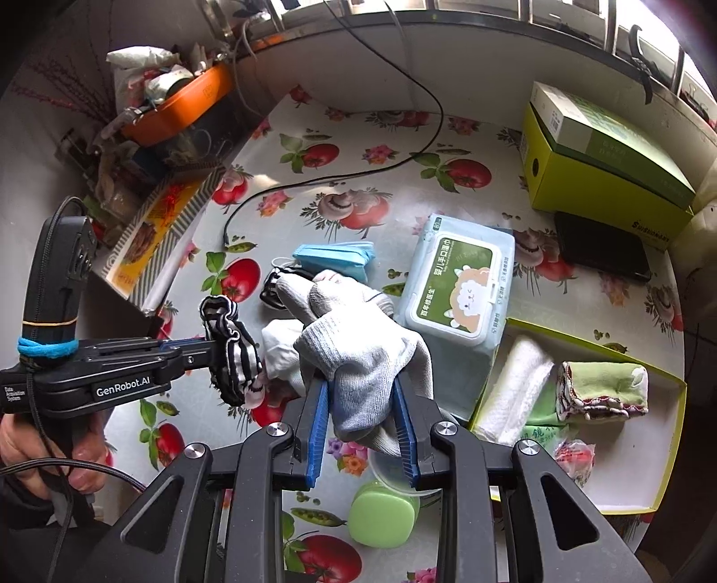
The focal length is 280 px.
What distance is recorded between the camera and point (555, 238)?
27.2 centimetres

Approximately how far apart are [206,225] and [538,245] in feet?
1.576

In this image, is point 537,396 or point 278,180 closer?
point 537,396

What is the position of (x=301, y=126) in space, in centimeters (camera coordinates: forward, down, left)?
(43.8, -33.9, 10.8)

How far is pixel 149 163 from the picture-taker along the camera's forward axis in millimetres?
466

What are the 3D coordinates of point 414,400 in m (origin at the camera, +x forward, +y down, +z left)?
(0.093, 0.034, -0.020)

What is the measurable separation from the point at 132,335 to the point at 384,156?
52.2cm

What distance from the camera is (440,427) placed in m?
0.078

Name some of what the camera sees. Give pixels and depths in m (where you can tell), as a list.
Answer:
- orange plastic basin (179, 108): 0.330 m
- yellow-green cardboard box (601, 180)
- desk (403, 202): 0.337 m

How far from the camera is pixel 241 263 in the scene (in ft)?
1.166

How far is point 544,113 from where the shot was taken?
21.3 centimetres

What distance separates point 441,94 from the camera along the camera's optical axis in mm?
356

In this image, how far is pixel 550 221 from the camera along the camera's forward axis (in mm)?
284

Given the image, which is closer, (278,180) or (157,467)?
(157,467)

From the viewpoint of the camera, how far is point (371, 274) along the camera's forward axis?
30.3cm

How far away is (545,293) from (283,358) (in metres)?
0.281

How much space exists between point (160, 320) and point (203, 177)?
335 millimetres

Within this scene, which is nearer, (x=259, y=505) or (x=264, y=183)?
(x=259, y=505)
